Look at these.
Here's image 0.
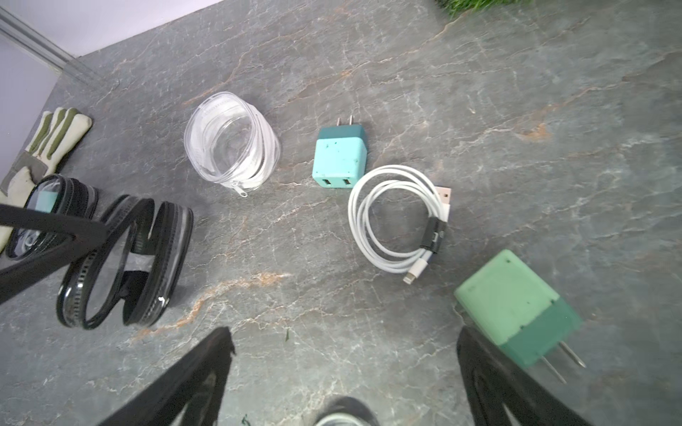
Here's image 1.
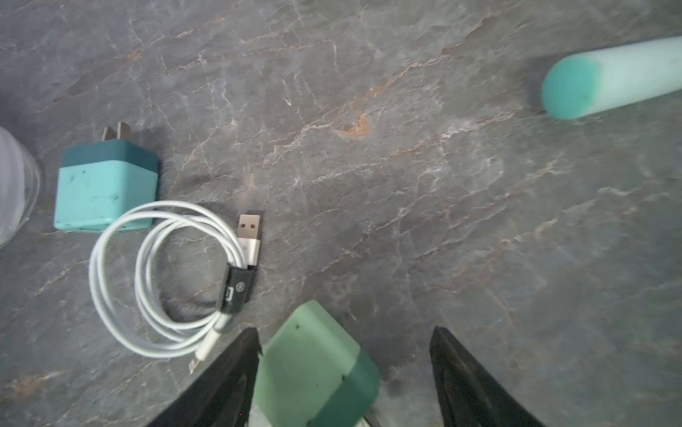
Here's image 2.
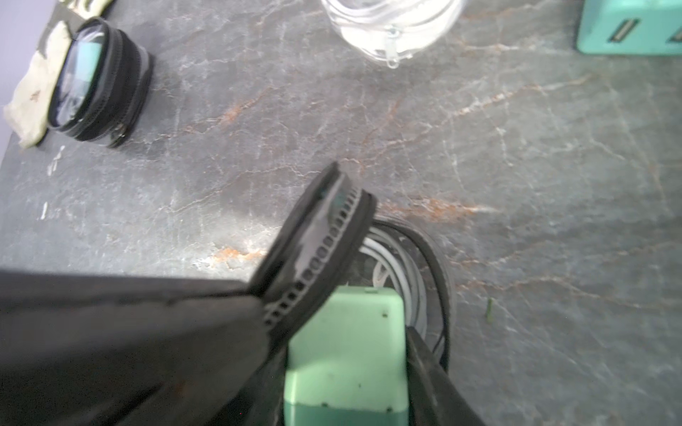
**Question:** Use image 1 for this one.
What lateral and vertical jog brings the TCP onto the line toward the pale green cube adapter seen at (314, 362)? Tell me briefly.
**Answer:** Just 0.012 m to the left and 0.009 m down.

